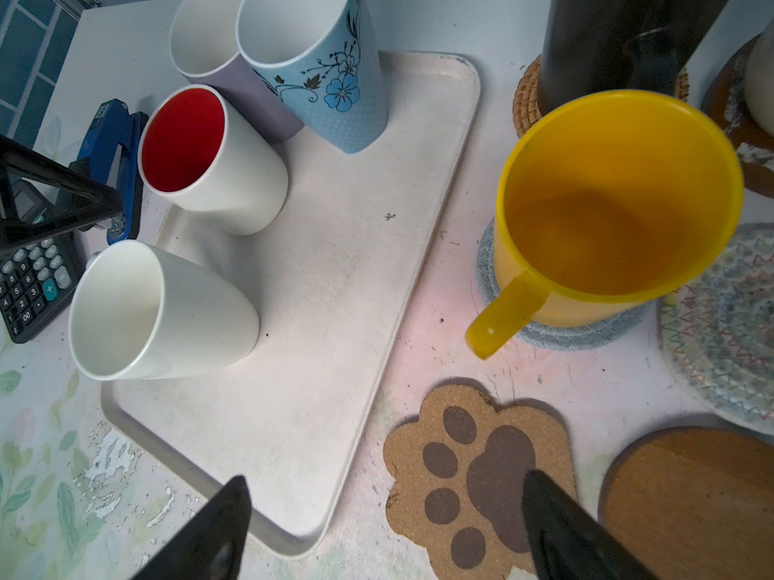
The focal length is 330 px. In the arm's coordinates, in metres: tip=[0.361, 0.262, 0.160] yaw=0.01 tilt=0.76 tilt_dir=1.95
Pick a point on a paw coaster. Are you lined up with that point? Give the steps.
Paw coaster: pixel (478, 467)
Spot straight below the gripper: (446, 429)
Offset right in the picture ≈ 0.020 m
Offset up in the picture ≈ -0.020 m
Picture right, in the arm's axes = (cos(yaw), sin(yaw)) = (cos(0.01), sin(0.01)) = (1.000, 0.010)
Picture up, in the arm's axes = (-sin(yaw), cos(yaw)) = (-0.010, 1.000)
Move = offset right × picture right + offset up × picture up = 0.020 × (1.000, 0.010) + (-0.020) × (-0.010, 1.000) = (0.020, -0.020) m
Goal = tip + move = (0.361, 0.262) + (0.020, -0.020) = (0.381, 0.242) m
Length of the move = √(0.020² + (-0.020)²) = 0.028 m
Lined up (within 0.02 m)? 0.028 ≥ 0.02, so no
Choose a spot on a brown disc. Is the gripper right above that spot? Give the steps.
Brown disc: pixel (765, 166)
Spot straight below the gripper: (446, 429)
Offset right in the picture ≈ 0.191 m
Offset up in the picture ≈ 0.144 m
Picture right, in the arm's axes = (cos(yaw), sin(yaw)) = (cos(0.01), sin(0.01)) = (1.000, 0.010)
Picture up, in the arm's axes = (-sin(yaw), cos(yaw)) = (-0.010, 1.000)
Move = offset right × picture right + offset up × picture up = 0.191 × (1.000, 0.010) + 0.144 × (-0.010, 1.000) = (0.190, 0.146) m
Goal = tip + move = (0.361, 0.262) + (0.190, 0.146) = (0.551, 0.408) m
Length of the move = √(0.190² + 0.146²) = 0.240 m
Lined up (within 0.02 m)? 0.240 ≥ 0.02, so no
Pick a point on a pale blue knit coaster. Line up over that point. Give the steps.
Pale blue knit coaster: pixel (564, 336)
Spot straight below the gripper: (446, 429)
Offset right in the picture ≈ 0.079 m
Offset up in the picture ≈ 0.056 m
Picture right, in the arm's axes = (cos(yaw), sin(yaw)) = (cos(0.01), sin(0.01)) = (1.000, 0.010)
Picture up, in the arm's axes = (-sin(yaw), cos(yaw)) = (-0.010, 1.000)
Move = offset right × picture right + offset up × picture up = 0.079 × (1.000, 0.010) + 0.056 × (-0.010, 1.000) = (0.078, 0.057) m
Goal = tip + move = (0.361, 0.262) + (0.078, 0.057) = (0.439, 0.319) m
Length of the move = √(0.078² + 0.057²) = 0.097 m
Lined up before moving (within 0.02 m)? 0.097 ≥ 0.02, so no
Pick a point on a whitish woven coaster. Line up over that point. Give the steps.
Whitish woven coaster: pixel (755, 326)
Spot straight below the gripper: (446, 429)
Offset right in the picture ≈ 0.175 m
Offset up in the picture ≈ 0.057 m
Picture right, in the arm's axes = (cos(yaw), sin(yaw)) = (cos(0.01), sin(0.01)) = (1.000, 0.010)
Picture up, in the arm's axes = (-sin(yaw), cos(yaw)) = (-0.010, 1.000)
Move = offset right × picture right + offset up × picture up = 0.175 × (1.000, 0.010) + 0.057 × (-0.010, 1.000) = (0.174, 0.059) m
Goal = tip + move = (0.361, 0.262) + (0.174, 0.059) = (0.535, 0.321) m
Length of the move = √(0.174² + 0.059²) = 0.184 m
Lined up before moving (within 0.02 m)? 0.184 ≥ 0.02, so no
